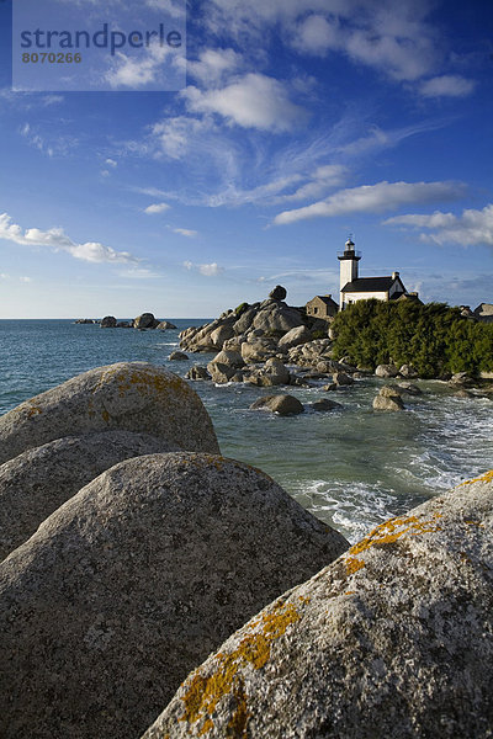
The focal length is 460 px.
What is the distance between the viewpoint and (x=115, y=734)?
2.96 metres

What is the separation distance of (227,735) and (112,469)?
254 centimetres

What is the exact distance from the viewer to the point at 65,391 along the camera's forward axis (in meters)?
6.73

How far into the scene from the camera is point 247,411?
88.8 feet

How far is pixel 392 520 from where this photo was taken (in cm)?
258

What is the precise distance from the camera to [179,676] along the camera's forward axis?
3.16m

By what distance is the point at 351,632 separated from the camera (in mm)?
2035

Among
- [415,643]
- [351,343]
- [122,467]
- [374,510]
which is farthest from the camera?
[351,343]

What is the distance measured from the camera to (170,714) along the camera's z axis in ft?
6.99

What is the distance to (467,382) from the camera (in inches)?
1391

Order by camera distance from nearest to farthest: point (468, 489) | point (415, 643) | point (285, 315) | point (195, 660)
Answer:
1. point (415, 643)
2. point (468, 489)
3. point (195, 660)
4. point (285, 315)

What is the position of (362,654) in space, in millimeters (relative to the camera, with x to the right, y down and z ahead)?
(497, 1218, 1968)

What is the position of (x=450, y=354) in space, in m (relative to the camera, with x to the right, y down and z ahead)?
(16.76, -1.27, 37.88)

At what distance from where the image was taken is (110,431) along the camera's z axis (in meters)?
5.86

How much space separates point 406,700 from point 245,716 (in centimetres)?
66

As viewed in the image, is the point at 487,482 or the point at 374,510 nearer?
the point at 487,482

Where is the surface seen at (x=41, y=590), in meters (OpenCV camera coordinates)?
(-1.48, 1.59, 3.32)

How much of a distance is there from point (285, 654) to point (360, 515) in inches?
446

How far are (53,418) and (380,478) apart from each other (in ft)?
40.6

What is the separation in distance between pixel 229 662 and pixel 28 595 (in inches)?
74.2

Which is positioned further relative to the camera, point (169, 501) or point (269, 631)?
point (169, 501)

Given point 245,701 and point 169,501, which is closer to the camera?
point 245,701

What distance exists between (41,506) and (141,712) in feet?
7.38
